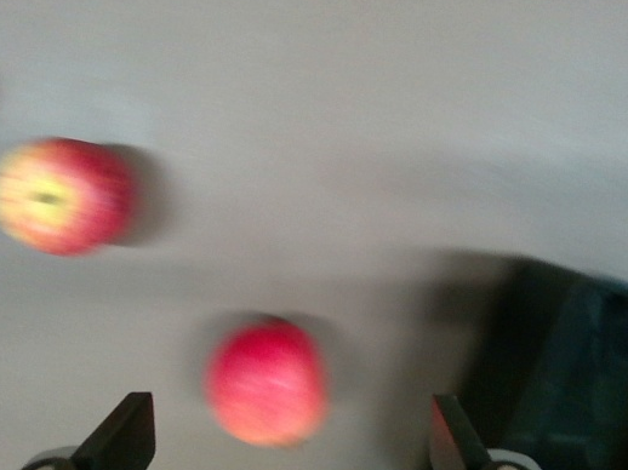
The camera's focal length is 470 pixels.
Quick one: depth of pixel 564,216?
Answer: 33.6 cm
Length of the straight line joining pixel 564,216 and pixel 318,271?
Answer: 18.3 cm
Report the point-to-point distance between pixel 586,4 and pixel 480,131.
Answer: 10.7 cm
Find out if pixel 586,4 is farther than 70 cm from the camera
(yes/no)
Answer: no
Tell me the distance between the camera and pixel 480,131.
Answer: 32.5 cm
